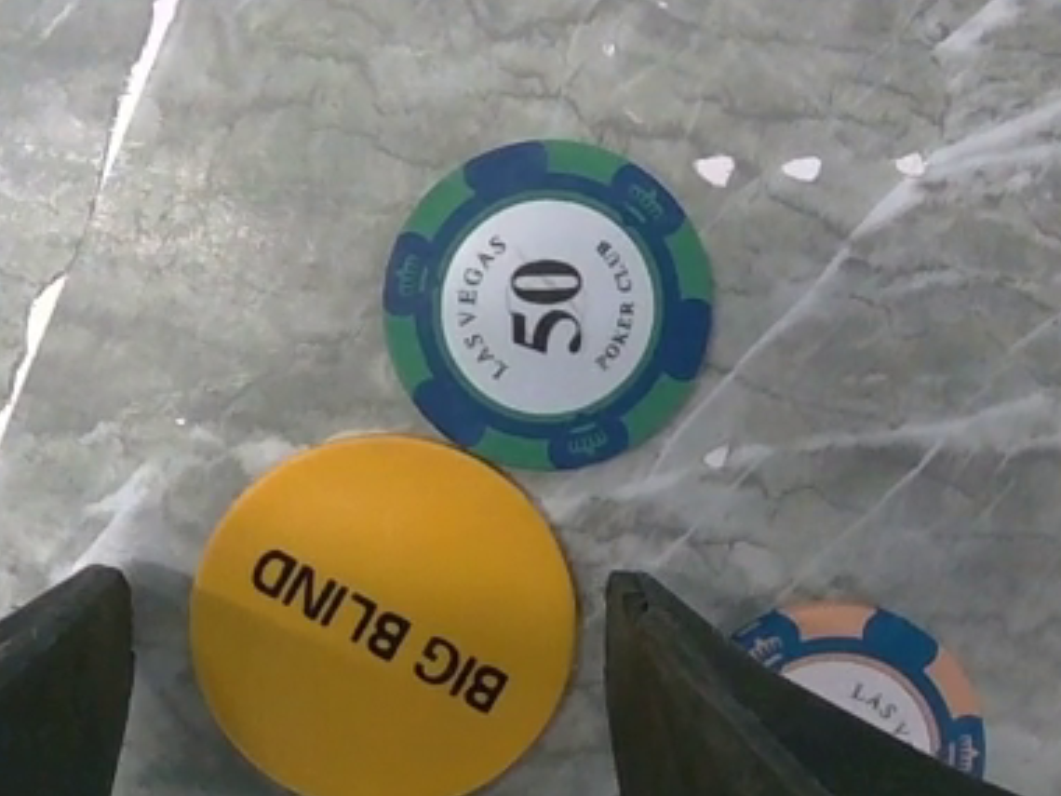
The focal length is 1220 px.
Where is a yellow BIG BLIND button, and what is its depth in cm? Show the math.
Pixel: (383, 601)
Edge pixels: (191, 624), (573, 624)
Size in the image = 573 - 191 = 382 px
Actual size ≈ 4.8 cm
Distance = focal length · actual size / size in the image = 1220 · 4.8 / 382 = 15.3 cm
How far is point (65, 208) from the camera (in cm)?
14.8
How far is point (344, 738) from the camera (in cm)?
15.3
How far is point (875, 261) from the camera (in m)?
0.150
